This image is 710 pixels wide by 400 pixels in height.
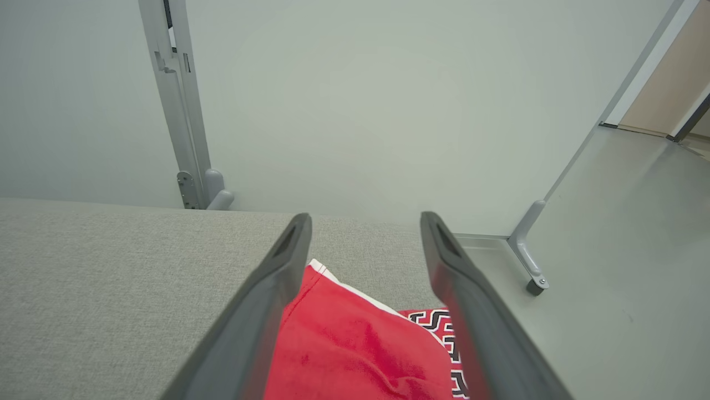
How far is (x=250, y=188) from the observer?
727mm

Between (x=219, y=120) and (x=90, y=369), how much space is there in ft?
1.70

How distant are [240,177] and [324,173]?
21.5cm

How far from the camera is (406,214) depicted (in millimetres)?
851

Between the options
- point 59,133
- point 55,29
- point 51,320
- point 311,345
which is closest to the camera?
point 311,345

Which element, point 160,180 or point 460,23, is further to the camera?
point 160,180

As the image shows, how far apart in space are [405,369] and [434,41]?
60.5 cm

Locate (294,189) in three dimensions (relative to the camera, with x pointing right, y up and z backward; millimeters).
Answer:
(-162, 26, -746)

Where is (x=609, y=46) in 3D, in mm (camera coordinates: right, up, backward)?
(611, 365, -619)

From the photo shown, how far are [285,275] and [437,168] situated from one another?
733 mm

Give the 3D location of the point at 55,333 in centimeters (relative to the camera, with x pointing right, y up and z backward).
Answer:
(-26.5, -11.9, -22.7)

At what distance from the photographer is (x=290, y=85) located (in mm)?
588

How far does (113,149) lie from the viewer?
60.7 cm

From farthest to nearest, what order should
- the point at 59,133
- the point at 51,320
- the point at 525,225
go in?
the point at 525,225, the point at 59,133, the point at 51,320

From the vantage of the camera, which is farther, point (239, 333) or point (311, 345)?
point (311, 345)

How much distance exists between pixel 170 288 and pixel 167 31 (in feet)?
1.60

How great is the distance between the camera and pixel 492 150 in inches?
29.65

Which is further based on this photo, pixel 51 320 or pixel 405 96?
pixel 405 96

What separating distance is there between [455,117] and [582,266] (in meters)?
0.76

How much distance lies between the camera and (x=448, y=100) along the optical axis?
65.2 centimetres

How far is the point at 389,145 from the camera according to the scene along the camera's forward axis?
0.70 metres

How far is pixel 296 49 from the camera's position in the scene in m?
0.55

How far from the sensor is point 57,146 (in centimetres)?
58.1
